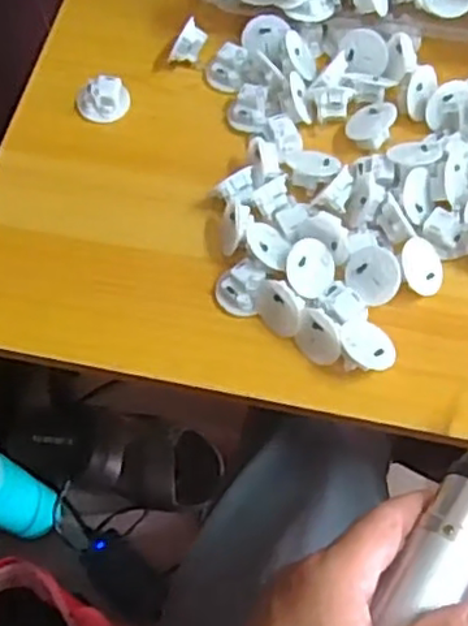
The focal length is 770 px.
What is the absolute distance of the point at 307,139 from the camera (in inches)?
19.22

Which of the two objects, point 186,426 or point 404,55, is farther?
point 186,426

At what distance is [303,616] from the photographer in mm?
291

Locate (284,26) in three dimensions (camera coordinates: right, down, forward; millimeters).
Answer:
(32, -182, 496)

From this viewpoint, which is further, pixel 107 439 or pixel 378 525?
pixel 107 439

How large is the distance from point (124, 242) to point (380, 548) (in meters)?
0.244

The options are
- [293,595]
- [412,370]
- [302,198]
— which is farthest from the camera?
[302,198]

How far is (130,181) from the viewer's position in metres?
0.488

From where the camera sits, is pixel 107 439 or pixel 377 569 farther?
pixel 107 439

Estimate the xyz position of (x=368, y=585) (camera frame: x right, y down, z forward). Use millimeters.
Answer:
(55, 111, 310)

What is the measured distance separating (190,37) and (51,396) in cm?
52.9

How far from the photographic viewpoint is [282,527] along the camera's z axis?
1.560ft

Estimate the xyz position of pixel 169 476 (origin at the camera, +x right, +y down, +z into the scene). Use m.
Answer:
(-0.070, 0.181, 0.852)

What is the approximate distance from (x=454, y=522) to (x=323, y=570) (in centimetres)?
7.0

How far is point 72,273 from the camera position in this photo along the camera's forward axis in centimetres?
46.6

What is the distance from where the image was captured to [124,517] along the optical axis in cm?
87.3

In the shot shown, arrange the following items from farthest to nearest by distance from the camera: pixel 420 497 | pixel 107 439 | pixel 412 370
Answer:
1. pixel 107 439
2. pixel 412 370
3. pixel 420 497

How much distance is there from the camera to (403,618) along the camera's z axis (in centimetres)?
31.5

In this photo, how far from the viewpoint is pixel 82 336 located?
0.448 m

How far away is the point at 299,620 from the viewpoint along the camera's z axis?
29.0 centimetres

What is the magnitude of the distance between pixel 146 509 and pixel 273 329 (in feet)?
1.659

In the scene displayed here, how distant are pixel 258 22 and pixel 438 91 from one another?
0.405ft

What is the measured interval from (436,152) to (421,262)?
7.3 cm
